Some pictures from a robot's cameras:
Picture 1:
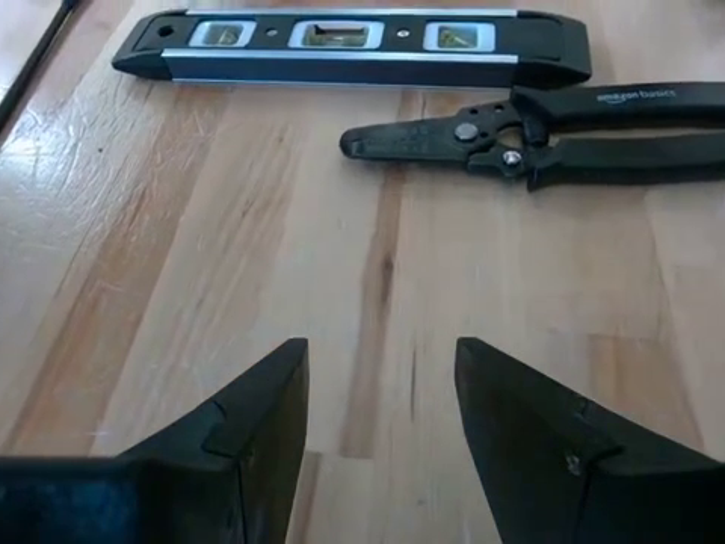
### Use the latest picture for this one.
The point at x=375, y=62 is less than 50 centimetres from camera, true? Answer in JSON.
{"result": true}

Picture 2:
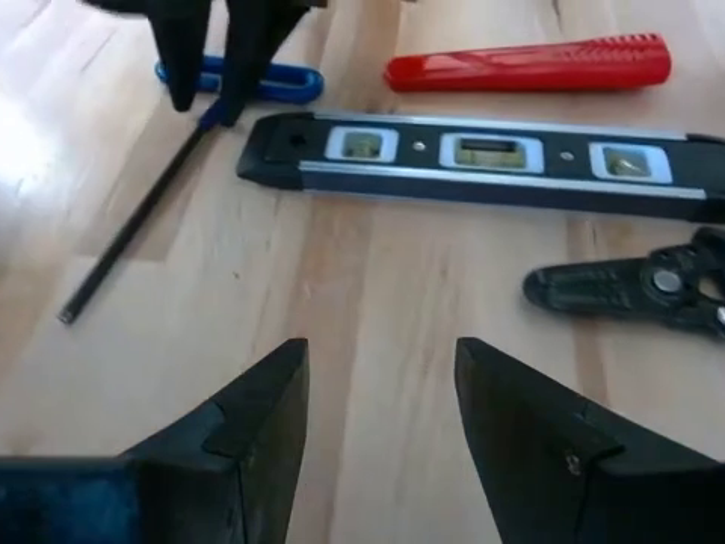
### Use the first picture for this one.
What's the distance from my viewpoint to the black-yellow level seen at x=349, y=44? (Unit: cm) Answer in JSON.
{"result_cm": 23.0}

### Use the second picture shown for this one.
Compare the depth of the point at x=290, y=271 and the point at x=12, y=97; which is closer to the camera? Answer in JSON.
{"result": "point at x=290, y=271"}

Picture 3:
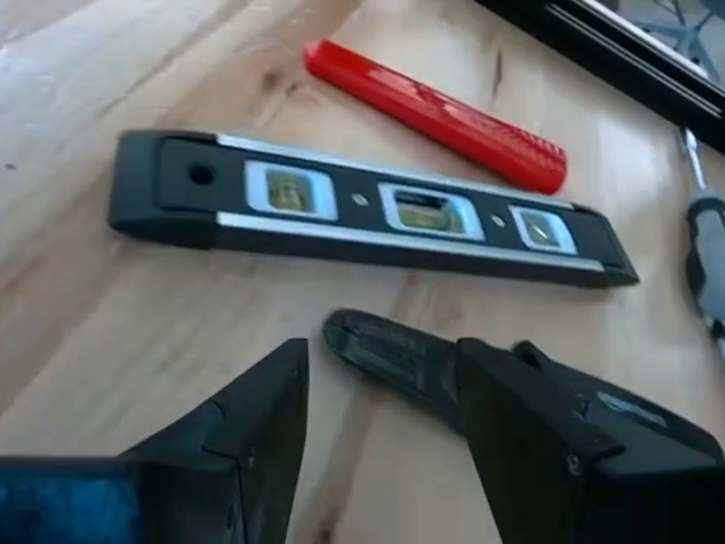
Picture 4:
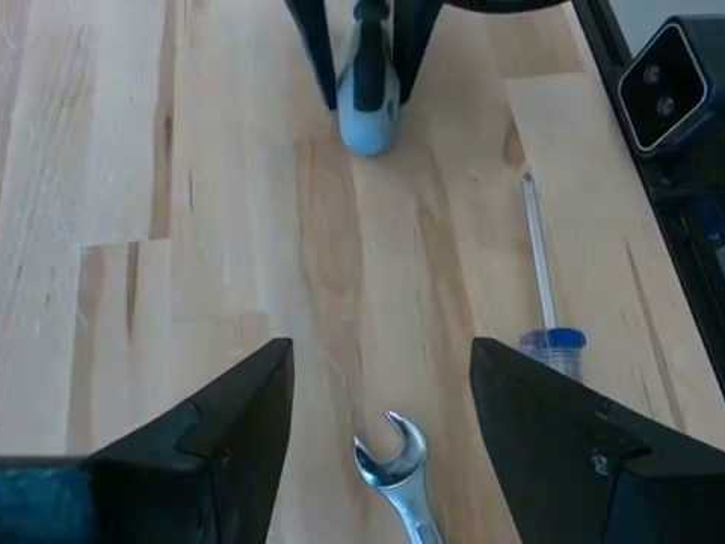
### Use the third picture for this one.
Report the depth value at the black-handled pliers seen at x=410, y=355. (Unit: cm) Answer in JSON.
{"result_cm": 15.8}

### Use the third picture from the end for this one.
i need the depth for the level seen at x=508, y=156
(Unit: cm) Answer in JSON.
{"result_cm": 21.9}

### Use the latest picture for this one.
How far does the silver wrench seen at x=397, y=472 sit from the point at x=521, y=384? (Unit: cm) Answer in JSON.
{"result_cm": 12.6}

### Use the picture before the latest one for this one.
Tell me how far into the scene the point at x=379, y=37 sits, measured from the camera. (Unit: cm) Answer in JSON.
{"result_cm": 28.7}

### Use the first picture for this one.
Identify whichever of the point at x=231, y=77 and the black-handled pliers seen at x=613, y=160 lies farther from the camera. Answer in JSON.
{"result": "point at x=231, y=77"}

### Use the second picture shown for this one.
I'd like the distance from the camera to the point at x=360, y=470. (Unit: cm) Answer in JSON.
{"result_cm": 15.7}

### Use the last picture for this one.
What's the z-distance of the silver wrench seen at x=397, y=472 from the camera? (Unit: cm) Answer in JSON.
{"result_cm": 19.2}

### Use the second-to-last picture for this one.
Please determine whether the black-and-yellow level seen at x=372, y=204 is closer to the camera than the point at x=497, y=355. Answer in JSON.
{"result": false}

